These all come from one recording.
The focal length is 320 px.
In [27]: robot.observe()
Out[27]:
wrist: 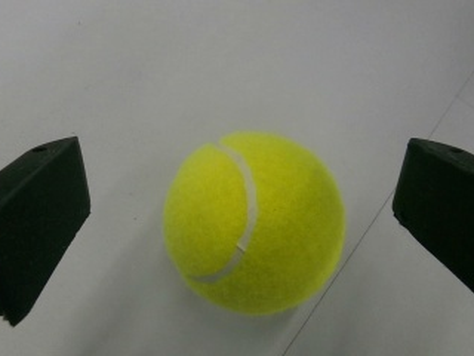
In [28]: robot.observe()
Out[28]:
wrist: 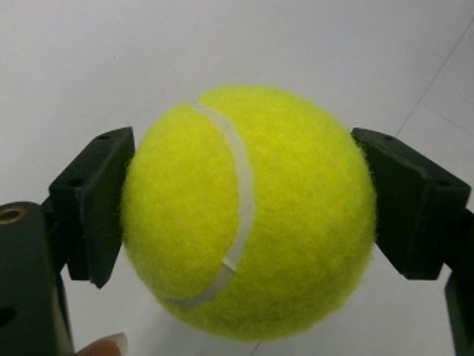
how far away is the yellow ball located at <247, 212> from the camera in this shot 7.3cm
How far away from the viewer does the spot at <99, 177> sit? 8.0cm
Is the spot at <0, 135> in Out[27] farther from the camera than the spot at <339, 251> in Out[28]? yes
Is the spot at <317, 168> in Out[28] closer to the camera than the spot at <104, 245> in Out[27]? yes
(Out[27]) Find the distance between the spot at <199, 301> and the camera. 14.3cm
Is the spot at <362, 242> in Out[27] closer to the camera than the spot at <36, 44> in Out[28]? yes
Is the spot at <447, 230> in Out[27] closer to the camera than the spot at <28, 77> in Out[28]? yes
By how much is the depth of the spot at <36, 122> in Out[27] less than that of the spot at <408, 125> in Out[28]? 7.1cm
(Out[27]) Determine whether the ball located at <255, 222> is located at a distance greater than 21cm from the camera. no
